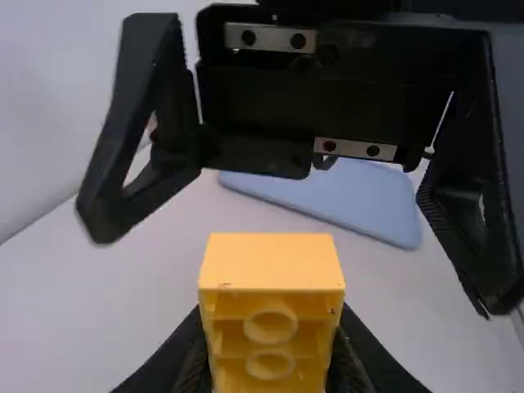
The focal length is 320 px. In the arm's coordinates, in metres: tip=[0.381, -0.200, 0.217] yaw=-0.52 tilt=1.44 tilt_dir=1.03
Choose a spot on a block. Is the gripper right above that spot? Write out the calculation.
Block: pixel (272, 304)
Spot straight below the gripper: (270, 315)
Error right in the picture ≈ -0.003 m
Error up in the picture ≈ -0.013 m, ignoring height (the point only appears above the landing spot because of the viewpoint)
Picture right, in the arm's axes = (cos(yaw), sin(yaw)) = (cos(-0.52), sin(-0.52)) = (0.868, -0.497)
Picture up, in the arm's axes = (-sin(yaw), cos(yaw)) = (0.497, 0.868)
Move = error right · picture right + error up · picture up = -0.003 · (0.868, -0.497) + (-0.013) · (0.497, 0.868) = (-0.009, -0.010) m
New position = tip + move = (0.381, -0.200) + (-0.009, -0.010) = (0.372, -0.210) m
Length of the move = √((-0.009)² + (-0.010)²) = 0.013 m
Lined up (within 0.02 m)? 0.013 < 0.02, so yes
